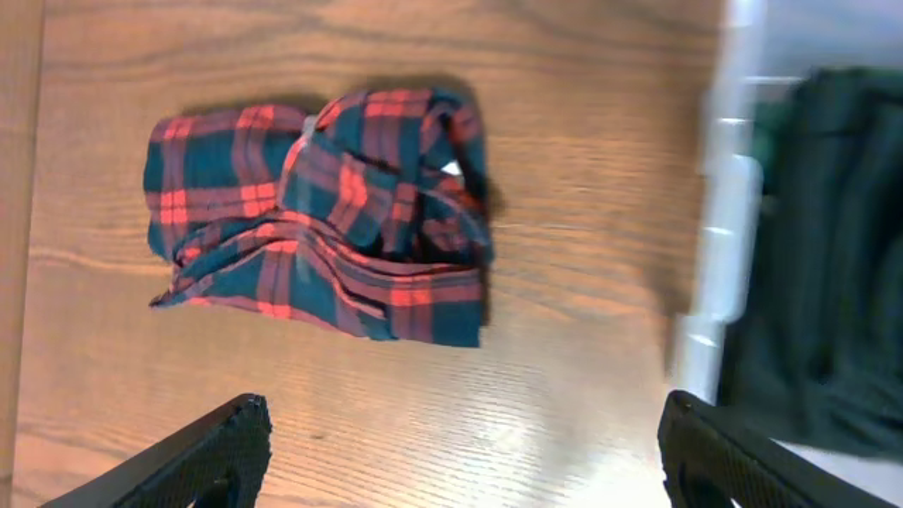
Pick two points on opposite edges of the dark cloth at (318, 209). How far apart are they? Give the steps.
Actual size ≈ 16.6 cm
Endpoints: (318, 116), (318, 323)
Apparent size = 323 - 116 = 207 px
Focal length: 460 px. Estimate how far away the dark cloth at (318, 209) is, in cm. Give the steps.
Depth = focal length × actual size / apparent size = 460 × 16.6 / 207 = 36.9 cm
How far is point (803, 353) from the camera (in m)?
0.24
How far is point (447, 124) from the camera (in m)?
0.36
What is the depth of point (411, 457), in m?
0.39
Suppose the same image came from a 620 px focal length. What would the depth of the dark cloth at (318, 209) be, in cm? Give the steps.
Depth = focal length × actual size / apparent size = 620 × 16.6 / 207 = 49.7 cm
